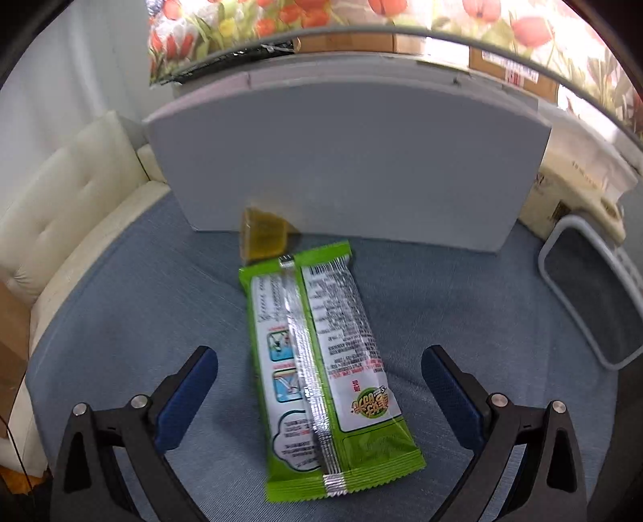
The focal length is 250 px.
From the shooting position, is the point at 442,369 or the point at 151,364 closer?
the point at 442,369

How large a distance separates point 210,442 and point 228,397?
3.2 centimetres

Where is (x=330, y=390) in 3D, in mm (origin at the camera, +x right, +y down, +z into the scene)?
(6, 55, 110)

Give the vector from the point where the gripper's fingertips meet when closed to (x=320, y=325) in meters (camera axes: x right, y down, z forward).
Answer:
(0.001, -0.011, 0.002)

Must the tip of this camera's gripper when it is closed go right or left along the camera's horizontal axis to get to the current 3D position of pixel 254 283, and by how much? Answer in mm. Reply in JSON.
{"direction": "left", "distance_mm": 41}

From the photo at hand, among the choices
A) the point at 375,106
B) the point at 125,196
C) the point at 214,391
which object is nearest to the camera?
the point at 375,106

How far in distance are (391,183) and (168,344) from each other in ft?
0.62

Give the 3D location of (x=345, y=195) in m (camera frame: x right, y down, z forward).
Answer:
(0.019, -0.055, 0.161)

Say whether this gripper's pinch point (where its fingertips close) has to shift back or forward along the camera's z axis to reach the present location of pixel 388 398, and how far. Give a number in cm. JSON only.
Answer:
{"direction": "back", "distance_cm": 2.1}

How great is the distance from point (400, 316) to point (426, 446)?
3.24 inches

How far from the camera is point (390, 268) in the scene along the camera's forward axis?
0.563 ft

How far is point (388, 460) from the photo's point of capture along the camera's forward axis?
0.295 feet

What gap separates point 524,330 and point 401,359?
0.10 meters

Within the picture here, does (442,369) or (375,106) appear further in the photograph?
(375,106)

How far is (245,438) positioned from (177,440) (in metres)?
0.06

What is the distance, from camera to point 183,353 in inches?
5.73

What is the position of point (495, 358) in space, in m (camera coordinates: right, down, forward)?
(0.114, 0.052, 0.121)

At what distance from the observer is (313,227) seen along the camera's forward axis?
19.2 cm

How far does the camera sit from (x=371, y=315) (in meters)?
0.15

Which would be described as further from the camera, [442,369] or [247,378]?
[247,378]

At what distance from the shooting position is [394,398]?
110mm

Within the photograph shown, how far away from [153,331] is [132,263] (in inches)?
4.04

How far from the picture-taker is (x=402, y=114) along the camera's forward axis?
10.7cm

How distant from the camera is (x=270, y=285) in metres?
0.15

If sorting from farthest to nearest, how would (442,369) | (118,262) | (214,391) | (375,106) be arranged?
(118,262) → (214,391) → (375,106) → (442,369)

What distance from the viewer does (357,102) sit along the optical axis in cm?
10.7

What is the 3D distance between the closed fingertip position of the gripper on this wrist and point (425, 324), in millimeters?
69
